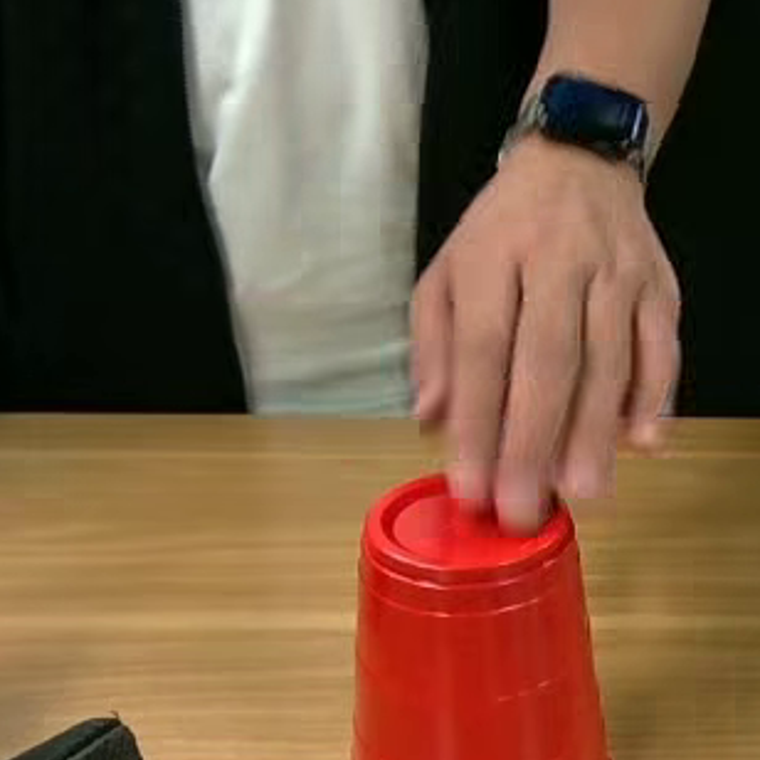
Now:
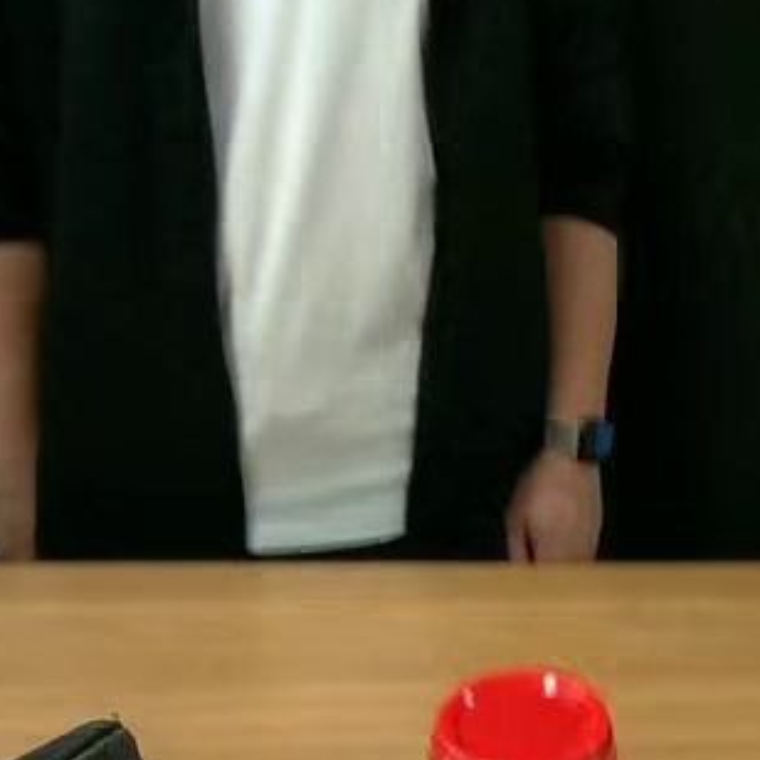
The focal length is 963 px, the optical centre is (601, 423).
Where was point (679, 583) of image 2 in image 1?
[715, 436]
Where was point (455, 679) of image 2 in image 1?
hidden
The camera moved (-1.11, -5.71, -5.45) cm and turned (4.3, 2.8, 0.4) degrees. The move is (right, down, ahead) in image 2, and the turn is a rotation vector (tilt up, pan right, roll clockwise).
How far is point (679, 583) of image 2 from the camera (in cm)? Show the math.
Same point in image 1: (715, 436)
Lens distortion: small
Corrected for the turn = (715, 436) rotated by (-4.3, -2.8, -0.4) degrees = (668, 508)
Parallax in y = 508 - 583 = -75 px
Pixels from centre = 508 - 423 = 85 px
Depth = (focal length · move down - pixels from centre · move ahead) / parallax = (963 · (-5.71) - 85 · (-5.45)) / (-75) = (-5498.73 - (-463.25)) / (-75) = -5035.48 / (-75) = 67.1 cm
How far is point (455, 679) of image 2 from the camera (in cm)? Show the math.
Same point in image 1: hidden, so can't triangulate
Depth ≈ 55.0 cm
